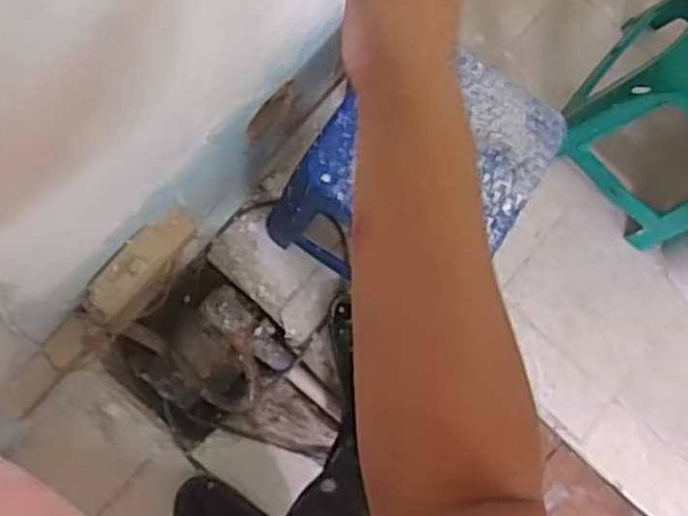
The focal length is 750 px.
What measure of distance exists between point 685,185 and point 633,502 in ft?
2.02

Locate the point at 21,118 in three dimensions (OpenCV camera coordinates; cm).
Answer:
(-22.4, -9.8, 52.8)

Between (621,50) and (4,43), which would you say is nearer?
(4,43)

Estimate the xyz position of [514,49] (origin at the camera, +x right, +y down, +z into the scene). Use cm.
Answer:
(33.6, -41.0, 144.4)

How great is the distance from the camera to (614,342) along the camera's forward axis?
1.44m

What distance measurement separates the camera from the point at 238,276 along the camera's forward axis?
1392 mm

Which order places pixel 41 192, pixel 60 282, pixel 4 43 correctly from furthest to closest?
pixel 60 282, pixel 41 192, pixel 4 43

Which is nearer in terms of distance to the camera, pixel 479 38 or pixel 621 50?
pixel 621 50

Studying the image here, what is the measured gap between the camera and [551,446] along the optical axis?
1438mm

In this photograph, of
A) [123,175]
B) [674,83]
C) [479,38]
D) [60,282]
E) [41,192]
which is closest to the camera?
[41,192]

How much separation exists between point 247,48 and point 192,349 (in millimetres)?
730

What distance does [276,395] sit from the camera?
4.448 ft

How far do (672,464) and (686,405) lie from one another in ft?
0.39

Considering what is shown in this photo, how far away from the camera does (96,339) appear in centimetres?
102.2

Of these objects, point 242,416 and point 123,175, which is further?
point 242,416

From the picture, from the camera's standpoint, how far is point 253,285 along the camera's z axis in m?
1.39

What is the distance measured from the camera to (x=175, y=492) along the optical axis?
132.9cm

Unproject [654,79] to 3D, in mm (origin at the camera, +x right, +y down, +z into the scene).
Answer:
(447, -257, 1049)

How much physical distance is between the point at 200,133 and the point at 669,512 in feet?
3.81

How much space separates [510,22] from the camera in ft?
4.73

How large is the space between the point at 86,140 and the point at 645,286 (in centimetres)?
113.6

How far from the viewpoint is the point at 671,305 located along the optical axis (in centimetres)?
142.5

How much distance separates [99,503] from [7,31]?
41.58 inches
